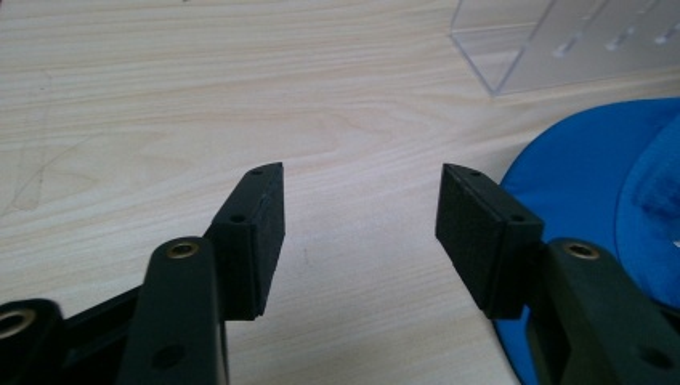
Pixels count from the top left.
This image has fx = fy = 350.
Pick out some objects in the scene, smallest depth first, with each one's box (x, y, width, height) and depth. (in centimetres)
- blue fabric hat: [494, 98, 186, 287], 16.2 cm
- clear acrylic holder: [452, 0, 228, 96], 24.4 cm

